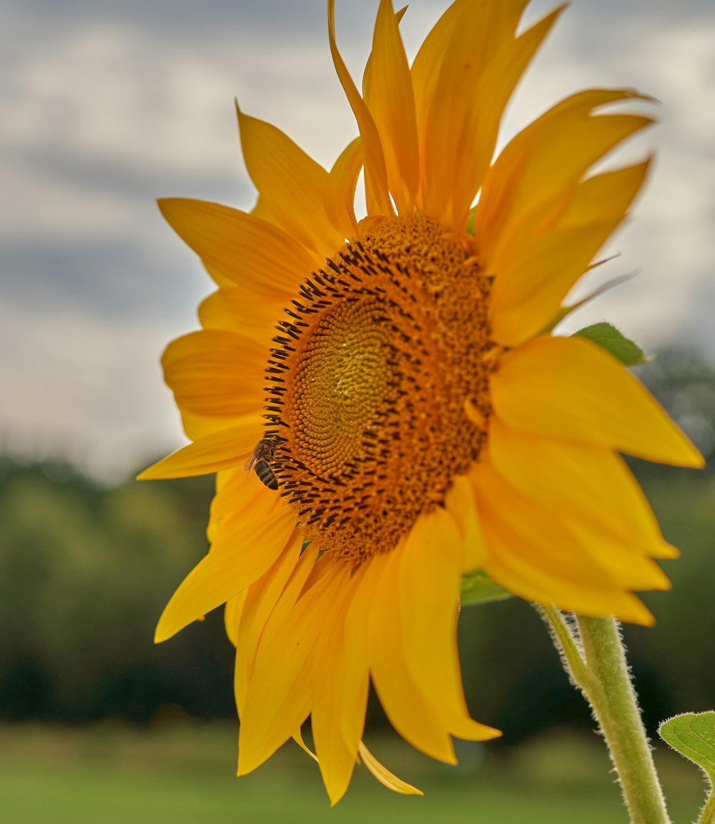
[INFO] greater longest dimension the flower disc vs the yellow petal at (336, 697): The flower disc
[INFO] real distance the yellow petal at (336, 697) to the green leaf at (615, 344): 0.117 meters
